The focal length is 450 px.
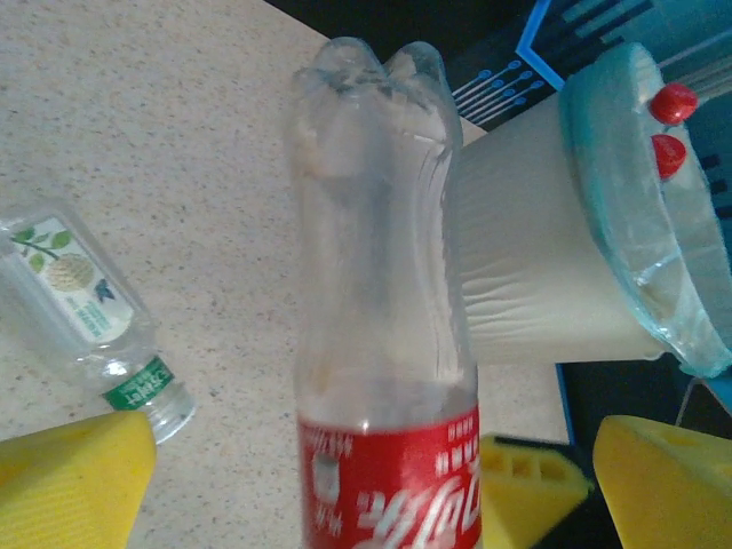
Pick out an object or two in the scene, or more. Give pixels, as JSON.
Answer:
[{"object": "small clear green-capped bottle", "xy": [86, 309]}]

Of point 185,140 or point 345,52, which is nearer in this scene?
point 345,52

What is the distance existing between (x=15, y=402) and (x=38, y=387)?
0.53 inches

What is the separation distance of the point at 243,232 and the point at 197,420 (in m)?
0.165

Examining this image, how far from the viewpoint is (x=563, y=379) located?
2.714 feet

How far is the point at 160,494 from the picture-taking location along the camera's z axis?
1.020ft

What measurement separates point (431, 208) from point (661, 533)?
0.319ft

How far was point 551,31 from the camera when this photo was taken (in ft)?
1.937

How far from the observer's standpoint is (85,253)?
262 mm

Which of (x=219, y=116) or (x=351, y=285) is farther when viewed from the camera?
(x=219, y=116)

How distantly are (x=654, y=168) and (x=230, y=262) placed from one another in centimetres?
32.4

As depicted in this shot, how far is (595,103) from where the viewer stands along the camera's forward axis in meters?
0.300

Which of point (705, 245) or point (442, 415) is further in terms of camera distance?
point (705, 245)

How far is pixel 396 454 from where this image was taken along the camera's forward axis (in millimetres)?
127

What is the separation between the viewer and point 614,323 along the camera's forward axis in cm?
31.3

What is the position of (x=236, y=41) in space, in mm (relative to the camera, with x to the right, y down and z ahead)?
(-133, -238, 452)

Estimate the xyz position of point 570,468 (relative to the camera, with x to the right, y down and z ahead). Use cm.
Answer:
(8.1, 7.7, 17.4)

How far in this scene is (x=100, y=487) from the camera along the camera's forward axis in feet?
0.253
